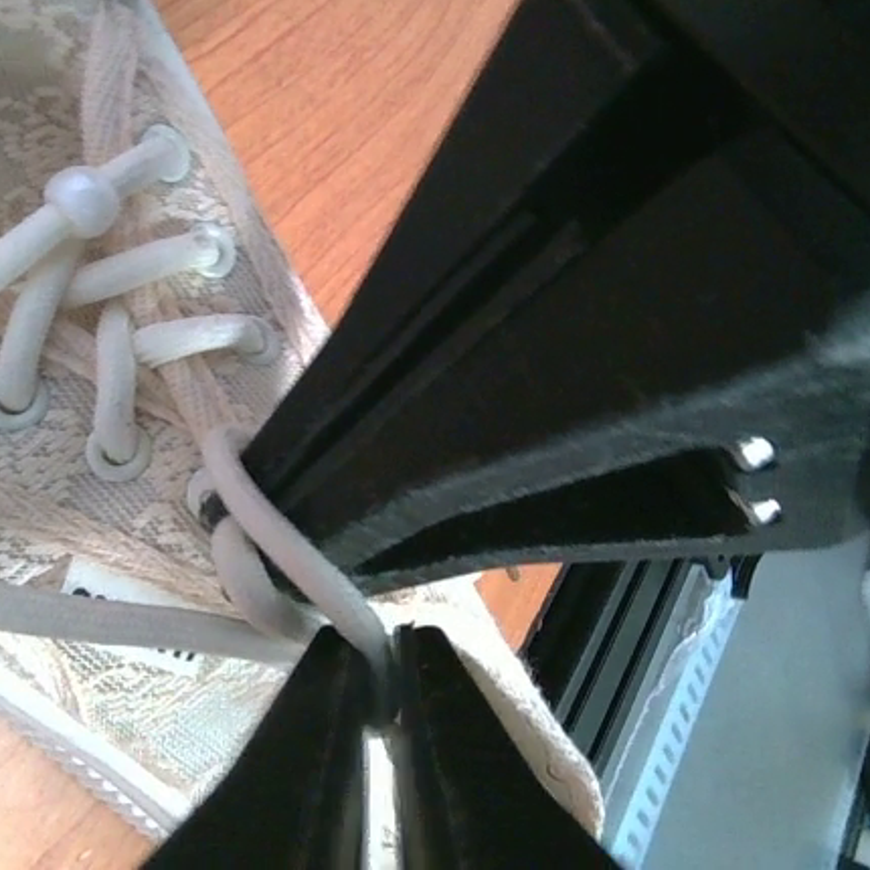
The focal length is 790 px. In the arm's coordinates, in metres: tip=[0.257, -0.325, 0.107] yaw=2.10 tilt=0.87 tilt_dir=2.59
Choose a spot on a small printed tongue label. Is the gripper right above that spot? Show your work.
Small printed tongue label: at (94, 581)
Where the gripper would land: (45, 536)
Gap right in the picture ≈ -0.016 m, after correcting for the viewing angle (in raw pixels, the point is right of the landing spot)
Gap up in the picture ≈ 0.006 m, after correcting for the viewing angle (in raw pixels, the point is below the landing spot)
Picture right, in the arm's axes = (cos(yaw), sin(yaw)) = (cos(2.10), sin(2.10)) = (-0.505, 0.863)
Picture up, in the arm's axes = (-sin(yaw), cos(yaw)) = (-0.863, -0.505)
Move = gap right · picture right + gap up · picture up = -0.016 · (-0.505, 0.863) + 0.006 · (-0.863, -0.505) = (0.003, -0.017) m
Goal = tip + move = (0.257, -0.325) + (0.003, -0.017) = (0.260, -0.342) m
Distance to move = √(0.003² + (-0.017)²) = 0.017 m
Lined up (within 0.02 m)? 0.017 < 0.02, so yes
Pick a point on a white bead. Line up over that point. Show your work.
White bead: at (81, 193)
Where the gripper would land: (45, 536)
Gap right in the picture ≈ -0.019 m, after correcting for the viewing angle (in raw pixels, the point is right of the landing spot)
Gap up in the picture ≈ 0.059 m
Picture right, in the arm's axes = (cos(yaw), sin(yaw)) = (cos(2.10), sin(2.10)) = (-0.505, 0.863)
Picture up, in the arm's axes = (-sin(yaw), cos(yaw)) = (-0.863, -0.505)
Move = gap right · picture right + gap up · picture up = -0.019 · (-0.505, 0.863) + 0.059 · (-0.863, -0.505) = (-0.041, -0.046) m
Goal = tip + move = (0.257, -0.325) + (-0.041, -0.046) = (0.216, -0.371) m
Distance to move = √((-0.041)² + (-0.046)²) = 0.062 m
Lined up to begin with (within 0.02 m)? 0.062 ≥ 0.02, so no
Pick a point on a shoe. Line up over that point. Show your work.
Shoe: at (5, 342)
Where the gripper would land: (45, 536)
Gap right in the picture ≈ -0.027 m
Gap up in the picture ≈ 0.040 m
Picture right, in the arm's axes = (cos(yaw), sin(yaw)) = (cos(2.10), sin(2.10)) = (-0.505, 0.863)
Picture up, in the arm's axes = (-sin(yaw), cos(yaw)) = (-0.863, -0.505)
Move = gap right · picture right + gap up · picture up = -0.027 · (-0.505, 0.863) + 0.040 · (-0.863, -0.505) = (-0.021, -0.044) m
Goal = tip + move = (0.257, -0.325) + (-0.021, -0.044) = (0.236, -0.369) m
Distance to move = √((-0.021)² + (-0.044)²) = 0.049 m
Lined up to begin with (within 0.02 m)? 0.049 ≥ 0.02, so no
